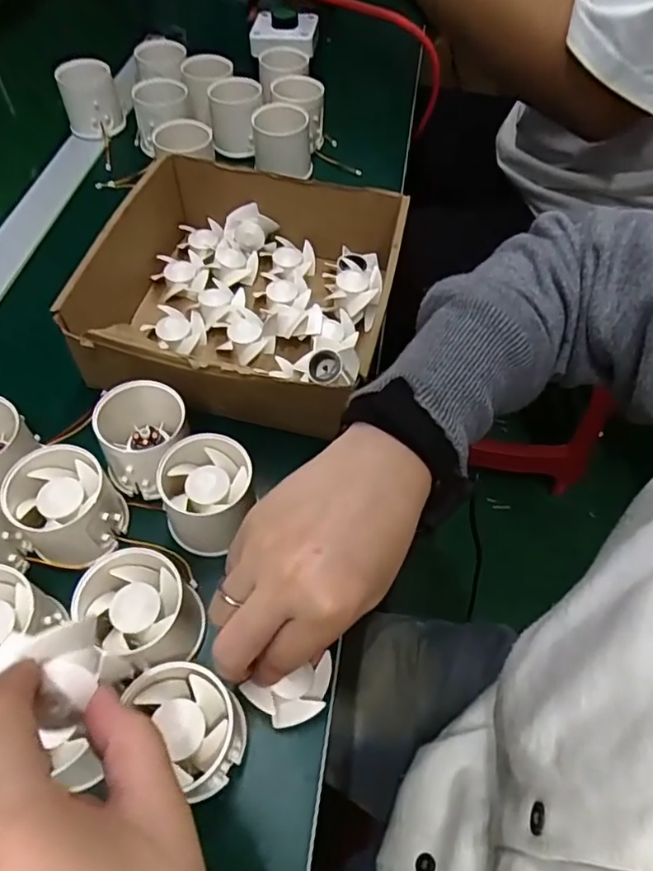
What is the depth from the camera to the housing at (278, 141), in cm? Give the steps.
Edge pixels: (282, 103), (282, 176)
Physical size across the view: about 7.0 cm
Size in pixels = 176 - 103 = 73 px
Focal length: about 580 px
Distance = focal length * physical size / size in pixels = 580 * 7.0 / 73 = 55.6 cm
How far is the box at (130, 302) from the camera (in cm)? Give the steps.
Edge pixels: (74, 270), (379, 336)
Physical size across the view: about 22.5 cm
Size in pixels = sqrt((379 - 74)^2 + (336 - 270)^2) = 312 px
Distance = focal length * physical size / size in pixels = 580 * 22.5 / 312 = 41.8 cm
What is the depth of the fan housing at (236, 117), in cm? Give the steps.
Edge pixels: (233, 76), (244, 159)
Physical size across the view: about 8.2 cm
Size in pixels = sqrt((244 - 233)^2 + (159 - 76)^2) = 84 px
Distance = focal length * physical size / size in pixels = 580 * 8.2 / 84 = 56.6 cm
